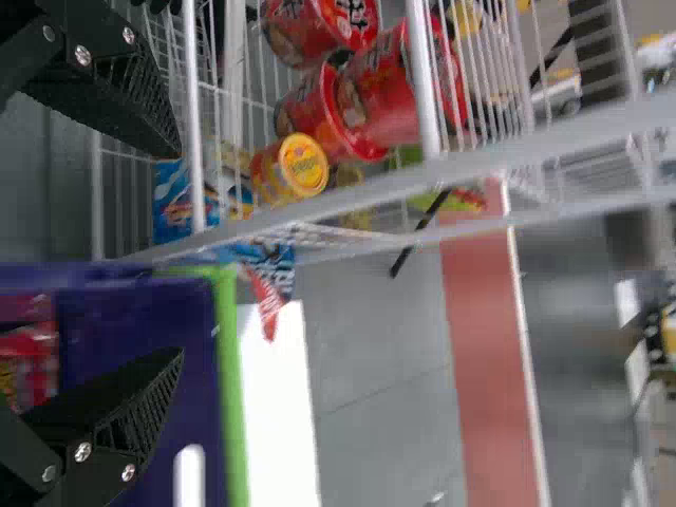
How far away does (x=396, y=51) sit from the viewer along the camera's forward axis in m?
0.43

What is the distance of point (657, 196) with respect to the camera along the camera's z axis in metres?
0.41

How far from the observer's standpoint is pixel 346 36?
1.701 feet

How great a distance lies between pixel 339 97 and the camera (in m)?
0.49

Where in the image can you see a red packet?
(33, 364)

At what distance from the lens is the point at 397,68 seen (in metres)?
0.42

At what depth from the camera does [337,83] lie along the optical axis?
495 mm
